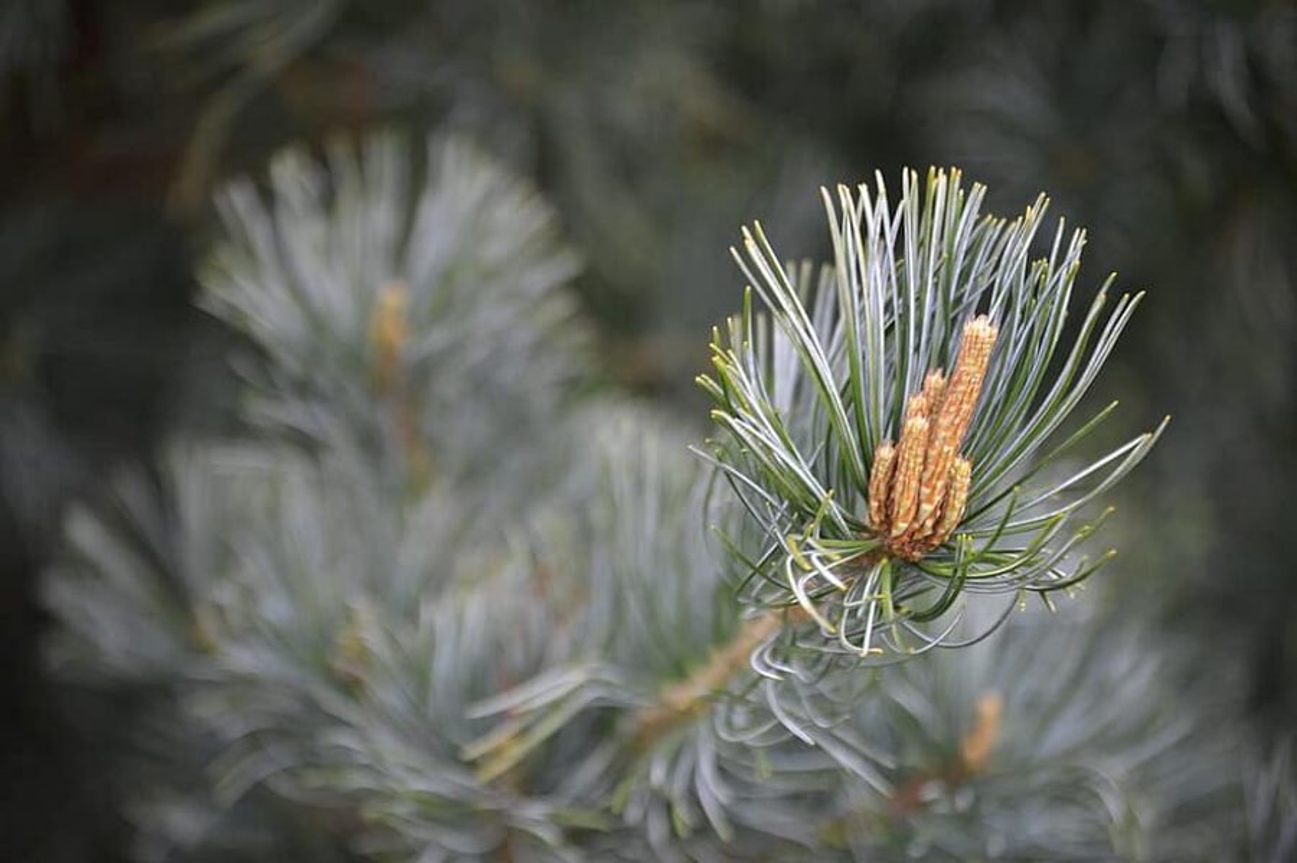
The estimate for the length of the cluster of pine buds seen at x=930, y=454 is 4.7 cm.
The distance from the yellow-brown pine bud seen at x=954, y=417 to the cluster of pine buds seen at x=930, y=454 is 0.8 cm.
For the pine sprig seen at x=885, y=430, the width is 8.3 cm.
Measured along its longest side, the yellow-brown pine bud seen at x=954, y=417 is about 4.1 cm.
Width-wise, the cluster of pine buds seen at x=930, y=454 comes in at 1.7 cm.
